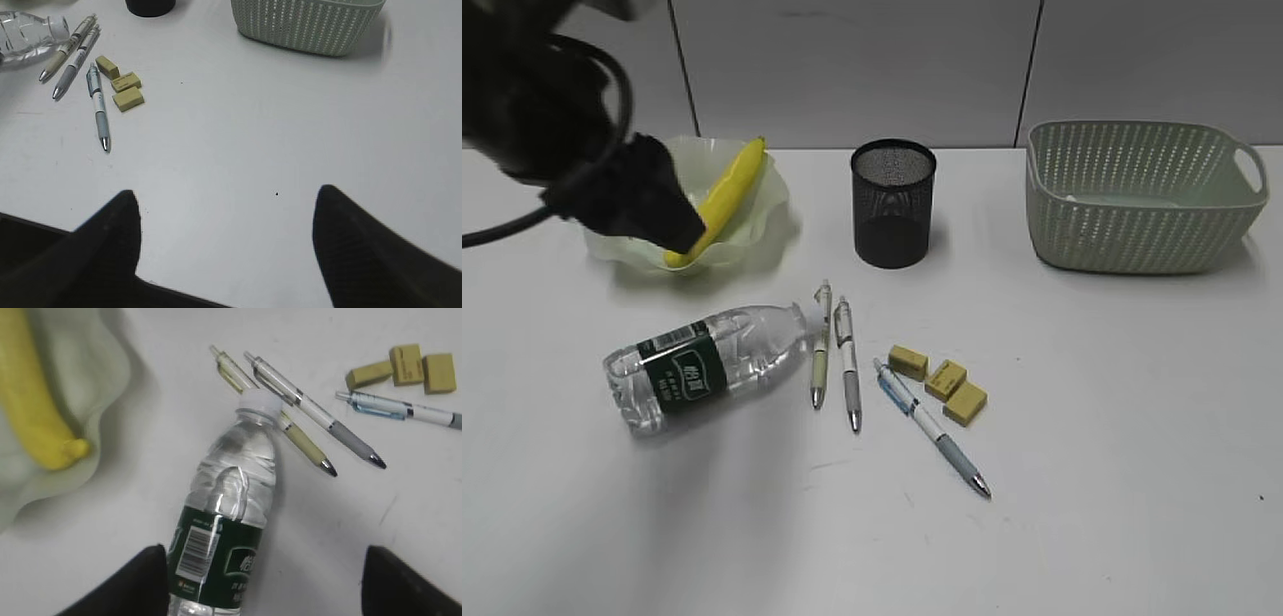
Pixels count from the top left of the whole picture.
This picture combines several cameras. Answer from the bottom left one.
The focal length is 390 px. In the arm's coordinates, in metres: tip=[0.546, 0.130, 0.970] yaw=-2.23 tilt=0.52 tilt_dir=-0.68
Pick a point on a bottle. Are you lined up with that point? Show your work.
Bottle: pixel (223, 546)
Where the gripper would land: (257, 553)
Error right in the picture ≈ -0.021 m
Error up in the picture ≈ 0.005 m
Picture right, in the arm's axes = (cos(yaw), sin(yaw)) = (cos(-2.23), sin(-2.23)) = (-0.612, -0.790)
Picture up, in the arm's axes = (-sin(yaw), cos(yaw)) = (0.790, -0.612)
Move = error right × picture right + error up × picture up = -0.021 × (-0.612, -0.790) + 0.005 × (0.790, -0.612) = (0.017, 0.014) m
New position = tip + move = (0.546, 0.130) + (0.017, 0.014) = (0.563, 0.144) m
Distance to move = √(0.017² + 0.014²) = 0.022 m
Lined up (within 0.02 m)? 0.022 ≥ 0.02, so no
